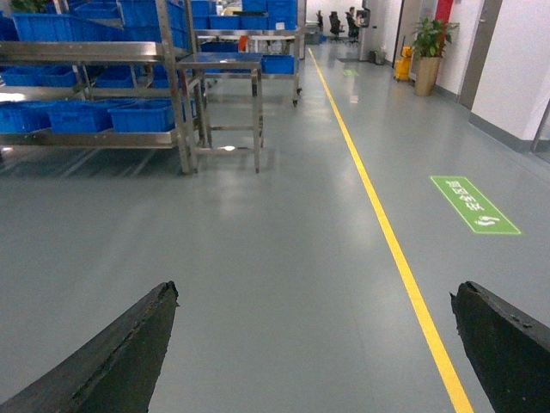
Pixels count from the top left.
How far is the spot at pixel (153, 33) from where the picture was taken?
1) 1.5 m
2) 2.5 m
2
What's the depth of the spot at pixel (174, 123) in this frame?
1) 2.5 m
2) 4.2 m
1
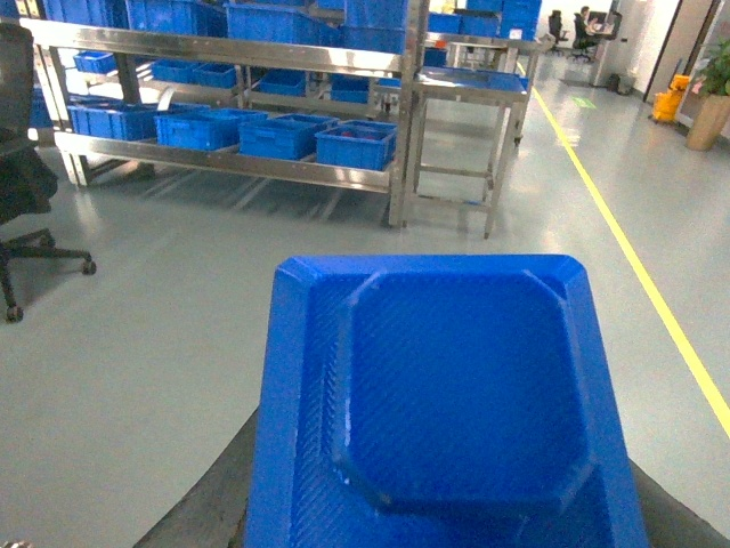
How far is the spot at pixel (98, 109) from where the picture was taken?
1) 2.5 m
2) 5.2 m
1
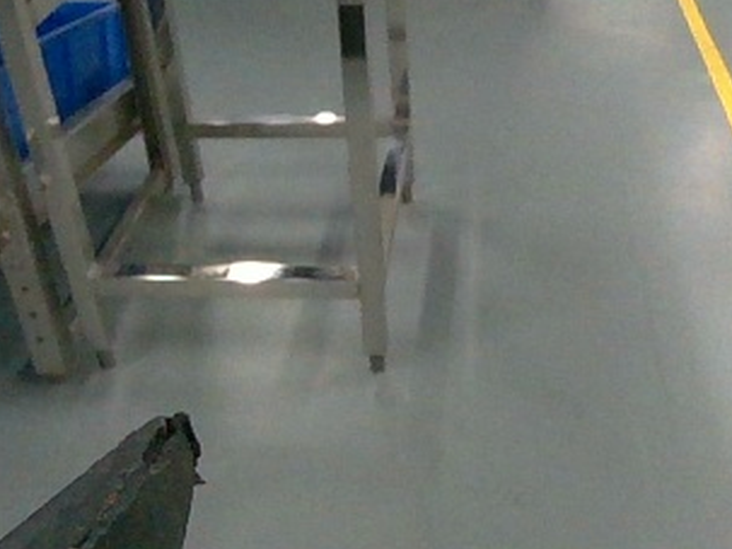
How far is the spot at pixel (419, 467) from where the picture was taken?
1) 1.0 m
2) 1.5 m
2
